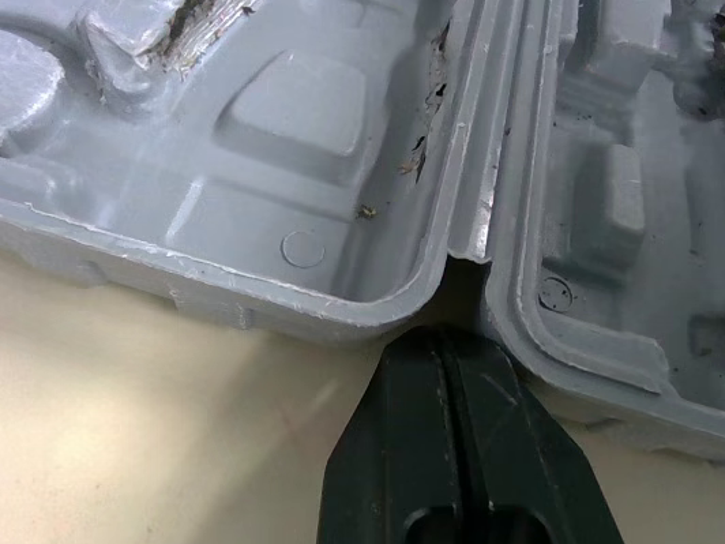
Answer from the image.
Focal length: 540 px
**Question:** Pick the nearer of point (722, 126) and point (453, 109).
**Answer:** Point (453, 109).

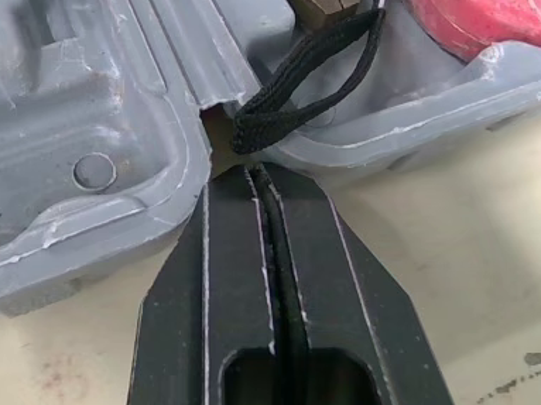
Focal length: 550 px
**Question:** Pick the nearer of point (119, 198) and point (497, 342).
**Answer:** Point (119, 198).

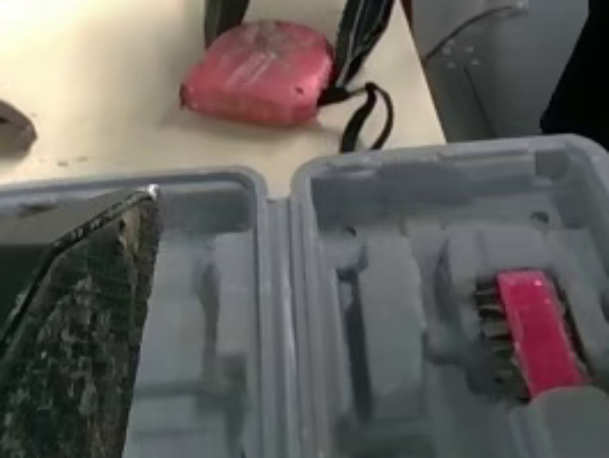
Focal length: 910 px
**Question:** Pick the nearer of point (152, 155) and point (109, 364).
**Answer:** Point (109, 364).

